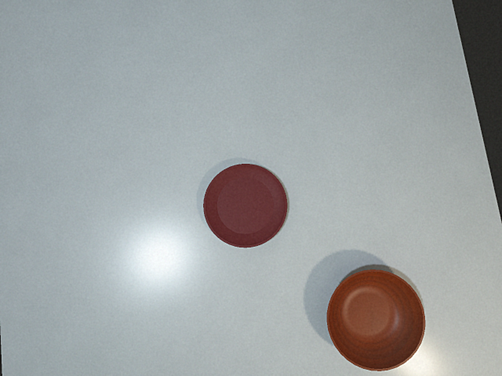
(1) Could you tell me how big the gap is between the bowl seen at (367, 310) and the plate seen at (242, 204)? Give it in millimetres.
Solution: 120
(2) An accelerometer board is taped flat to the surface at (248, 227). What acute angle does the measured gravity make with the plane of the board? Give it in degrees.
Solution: 90
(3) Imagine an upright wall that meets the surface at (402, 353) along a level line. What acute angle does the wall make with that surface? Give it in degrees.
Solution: 34
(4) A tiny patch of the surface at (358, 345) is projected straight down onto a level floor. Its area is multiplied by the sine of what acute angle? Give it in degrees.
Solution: 54
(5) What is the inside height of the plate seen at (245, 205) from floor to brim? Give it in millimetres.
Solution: 8
